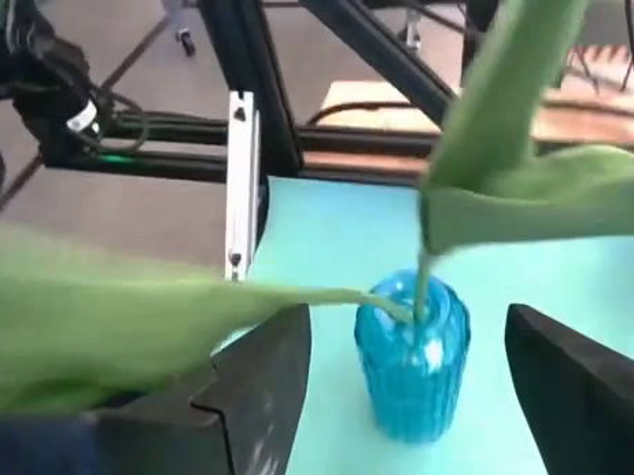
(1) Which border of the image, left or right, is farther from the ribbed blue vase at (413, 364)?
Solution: left
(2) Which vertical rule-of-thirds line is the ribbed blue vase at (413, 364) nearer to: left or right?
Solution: right
